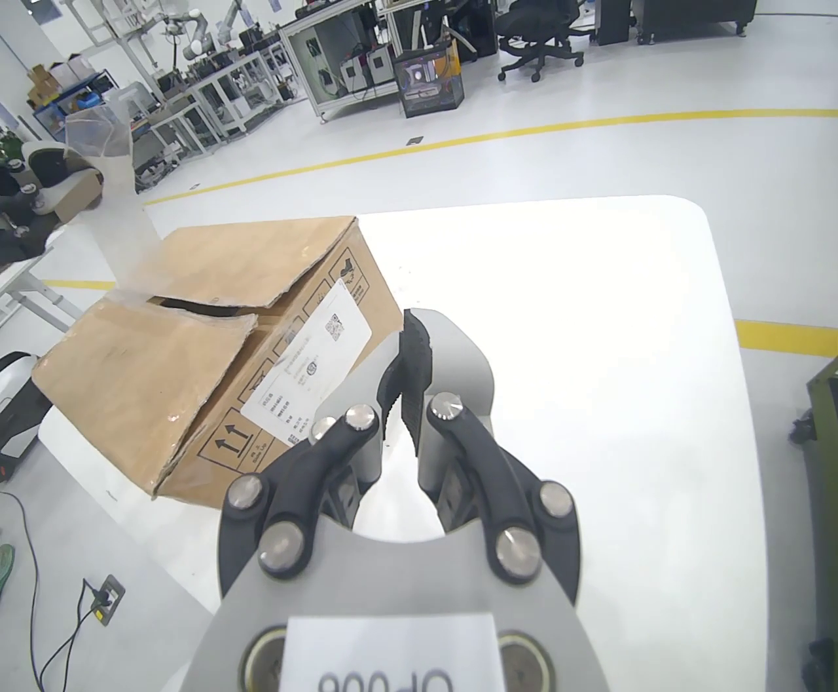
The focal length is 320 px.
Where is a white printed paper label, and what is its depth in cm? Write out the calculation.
Location: (306, 358)
Edges: (266, 431), (356, 305)
Size in pixels = √((356 - 266)² + (431 - 305)²) = 155 px
Physical size ≈ 12.5 cm
Depth = focal length × physical size / size in pixels = 320 × 12.5 / 155 = 25.8 cm
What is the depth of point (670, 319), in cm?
29.0
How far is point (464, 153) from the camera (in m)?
1.871
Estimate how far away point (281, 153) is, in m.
2.998
